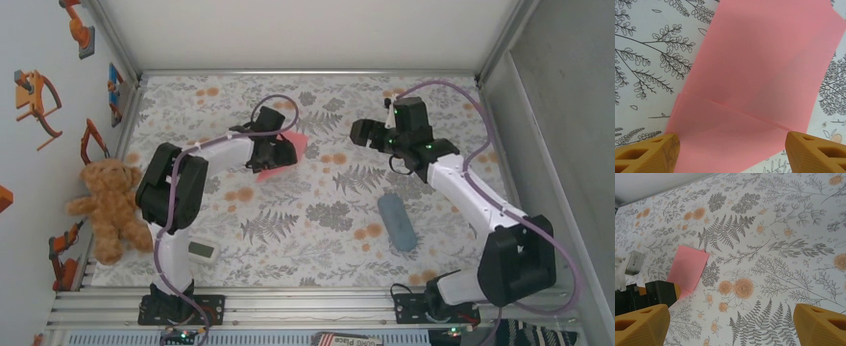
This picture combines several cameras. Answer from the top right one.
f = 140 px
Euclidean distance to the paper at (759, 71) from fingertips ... 5.1 cm
